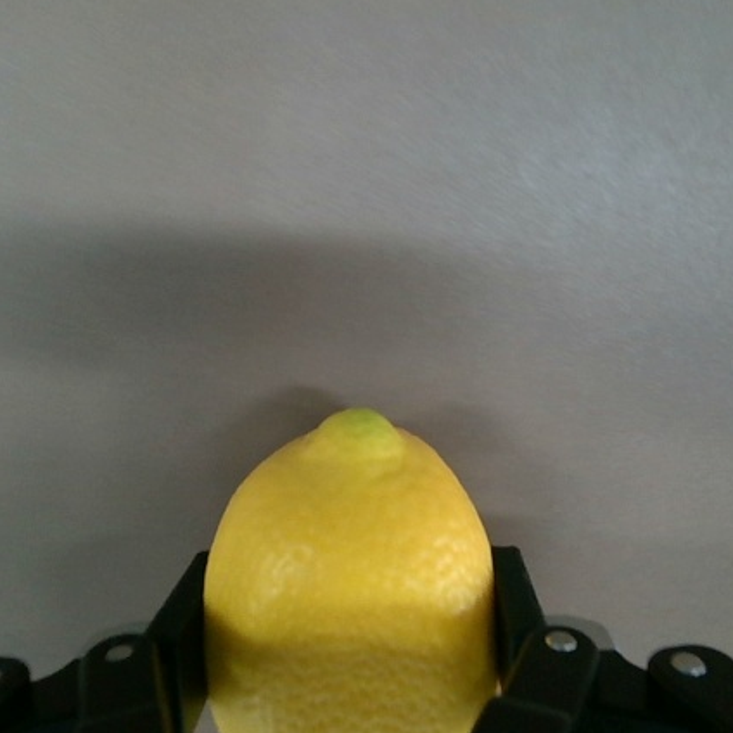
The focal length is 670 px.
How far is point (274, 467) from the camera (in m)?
0.136
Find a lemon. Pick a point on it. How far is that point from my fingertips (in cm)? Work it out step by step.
Where the fingertips would meet: pixel (357, 578), depth: about 16.4 cm
Lemon: pixel (350, 569), depth: about 11.8 cm
Ahead = object depth - fingertip depth = 11.8 - 16.4 = -4.6 cm
Right of the fingertips: about 0.2 cm
Down from the fingertips: about -1.8 cm
Straight-line distance = sqrt(ahead^2 + right^2 + down^2) = sqrt((-4.6)^2 + 0.2^2 + (-1.8)^2) = 4.9 cm
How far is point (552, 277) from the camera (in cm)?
16.2
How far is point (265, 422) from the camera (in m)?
0.166
